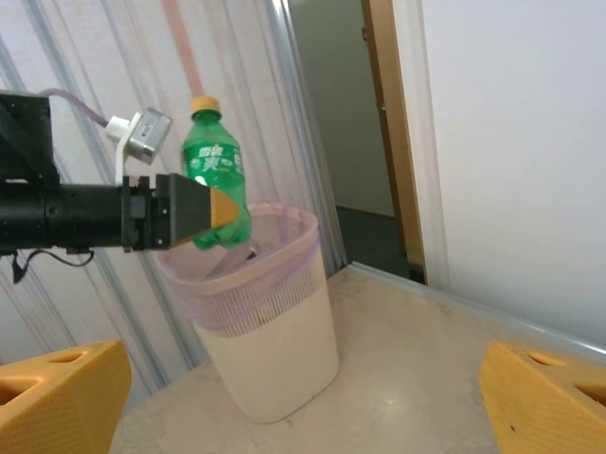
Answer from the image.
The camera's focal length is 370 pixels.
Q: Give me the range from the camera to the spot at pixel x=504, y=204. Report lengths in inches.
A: around 28.0 inches
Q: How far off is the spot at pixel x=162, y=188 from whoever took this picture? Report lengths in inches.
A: around 12.2 inches
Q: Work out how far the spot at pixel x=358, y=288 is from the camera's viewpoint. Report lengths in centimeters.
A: around 93.3 centimeters
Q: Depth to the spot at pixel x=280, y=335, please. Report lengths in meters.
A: around 0.563 meters
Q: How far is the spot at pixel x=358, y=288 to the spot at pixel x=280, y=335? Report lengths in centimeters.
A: around 40.9 centimeters
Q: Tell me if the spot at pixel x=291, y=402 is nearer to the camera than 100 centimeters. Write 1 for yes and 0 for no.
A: 1
